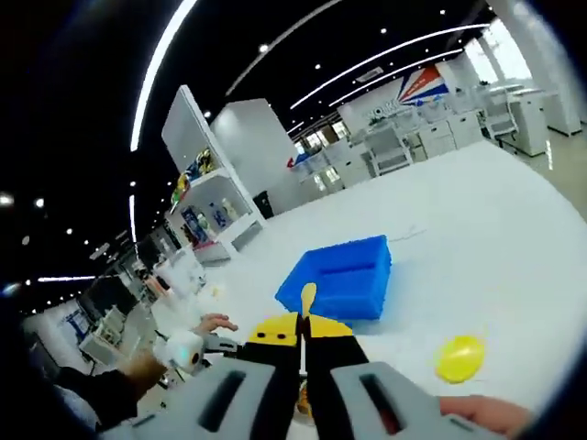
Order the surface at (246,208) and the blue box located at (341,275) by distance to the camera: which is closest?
The blue box located at (341,275) is closer to the camera.
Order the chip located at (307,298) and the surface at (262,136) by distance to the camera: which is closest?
The chip located at (307,298) is closer to the camera.
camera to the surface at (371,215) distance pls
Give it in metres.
It's 0.66 m away.
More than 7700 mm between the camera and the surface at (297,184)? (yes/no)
No.
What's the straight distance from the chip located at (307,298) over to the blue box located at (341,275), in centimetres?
Just about 37 cm.
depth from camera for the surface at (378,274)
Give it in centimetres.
Estimated at 31 cm.
